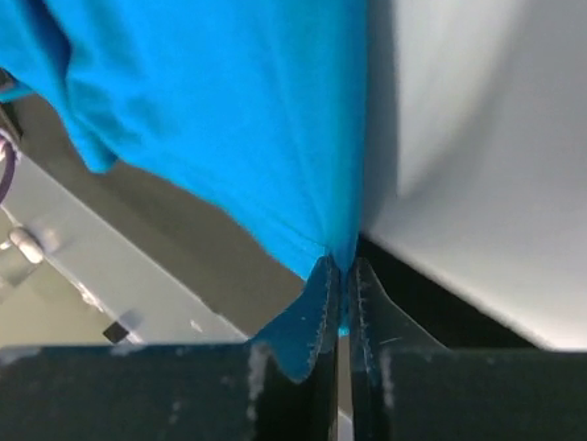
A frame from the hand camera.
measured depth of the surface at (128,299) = 0.539 m
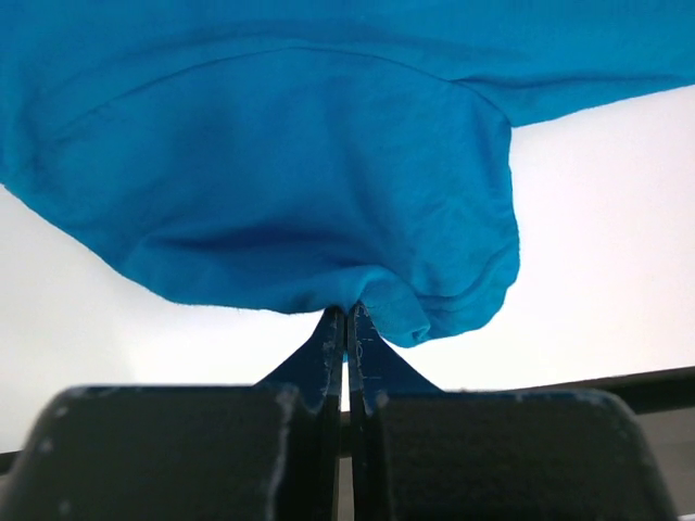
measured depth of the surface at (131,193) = 0.161 m
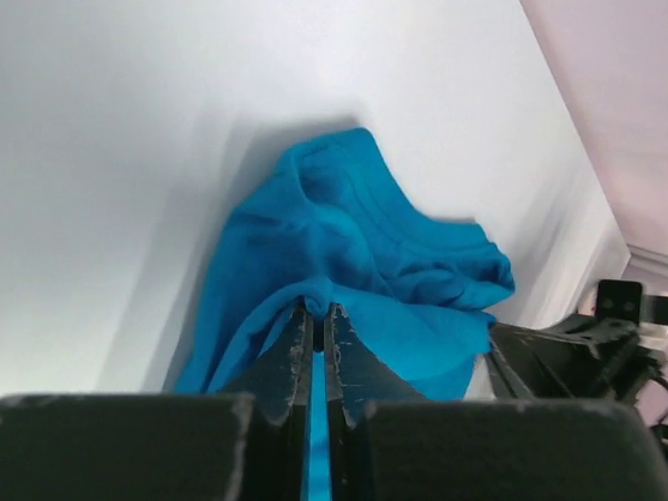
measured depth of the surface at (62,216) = 0.118 m
